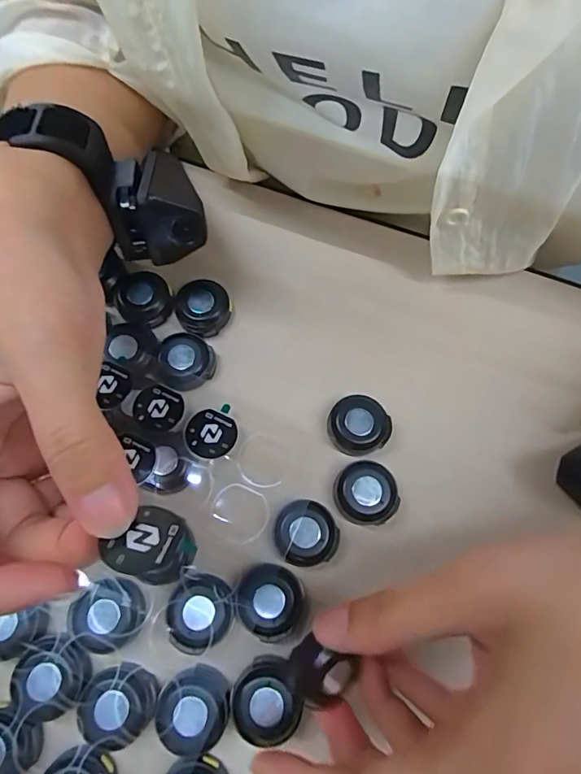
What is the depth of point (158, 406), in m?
0.227
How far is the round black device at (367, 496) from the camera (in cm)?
22.3
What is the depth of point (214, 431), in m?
0.224
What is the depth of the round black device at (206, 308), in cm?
25.5
